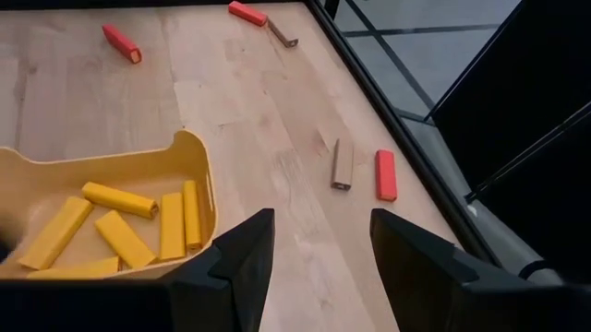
To bring the camera into contact with one of the red block at (384, 156) or the yellow block at (48, 245), which needs more travel? the red block
Setting something down next to the yellow block at (48, 245) but not between the yellow block at (48, 245) and the red block at (384, 156), which side of the yellow block at (48, 245) should it go, right or left? left
Should I advise someone starting from the yellow block at (48, 245) to search to the right in the image for the red block at (384, 156)? yes
